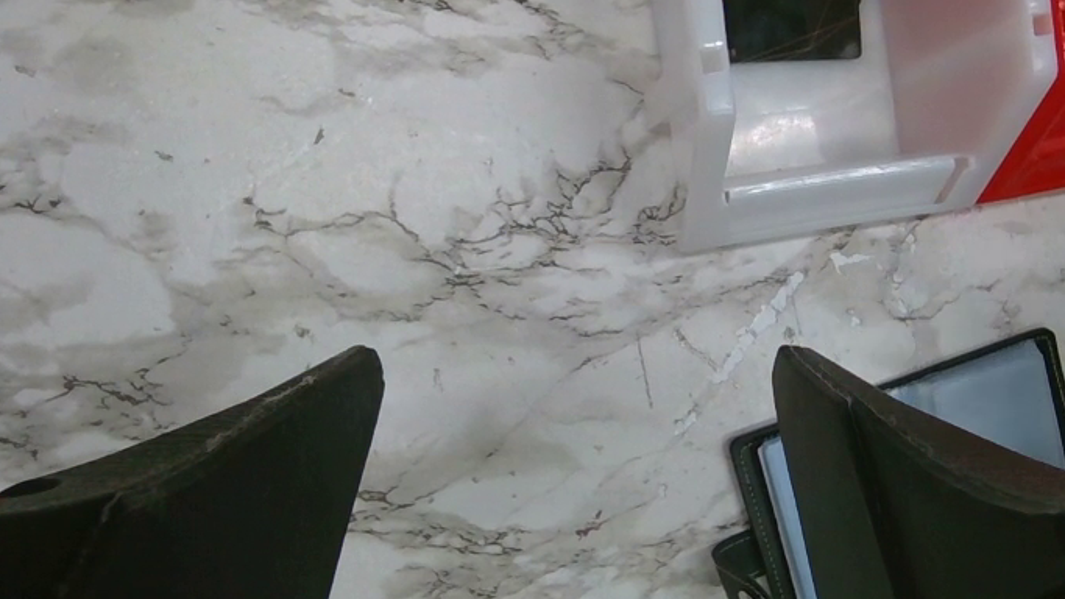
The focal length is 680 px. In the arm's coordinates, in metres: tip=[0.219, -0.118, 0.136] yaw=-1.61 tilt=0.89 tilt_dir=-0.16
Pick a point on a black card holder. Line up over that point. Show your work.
Black card holder: pixel (750, 552)
Going straight down, the gripper lands at: (545, 324)
Gap right in the image ~ 0.087 m
Gap up in the image ~ -0.097 m
Image right, in the arm's axes = (cos(yaw), sin(yaw)) = (cos(-1.61), sin(-1.61)) = (-0.039, -0.999)
Image up, in the arm's axes = (-sin(yaw), cos(yaw)) = (0.999, -0.039)
Move = gap right * image right + gap up * image up = 0.087 * (-0.039, -0.999) + (-0.097) * (0.999, -0.039) = (-0.100, -0.083) m
Target = tip + move = (0.219, -0.118) + (-0.100, -0.083) = (0.119, -0.201) m
Distance to move = sqrt((-0.100)**2 + (-0.083)**2) = 0.130 m
Already lined up (within 0.02 m)? 0.130 >= 0.02, so no
